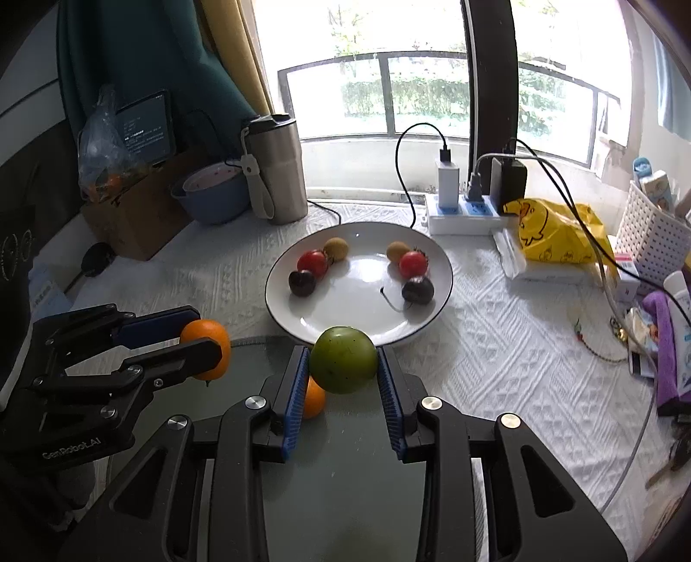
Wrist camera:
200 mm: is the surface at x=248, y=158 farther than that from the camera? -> yes
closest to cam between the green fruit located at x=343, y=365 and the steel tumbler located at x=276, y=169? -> green fruit
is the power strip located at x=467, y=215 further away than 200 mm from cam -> yes
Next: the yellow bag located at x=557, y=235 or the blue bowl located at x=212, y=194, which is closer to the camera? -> yellow bag
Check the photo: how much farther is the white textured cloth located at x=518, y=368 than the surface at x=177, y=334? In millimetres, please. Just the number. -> 29
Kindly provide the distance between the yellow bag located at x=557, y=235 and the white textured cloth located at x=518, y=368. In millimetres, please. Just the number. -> 138
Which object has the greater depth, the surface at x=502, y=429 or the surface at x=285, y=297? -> surface at x=285, y=297
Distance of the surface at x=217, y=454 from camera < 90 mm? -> yes
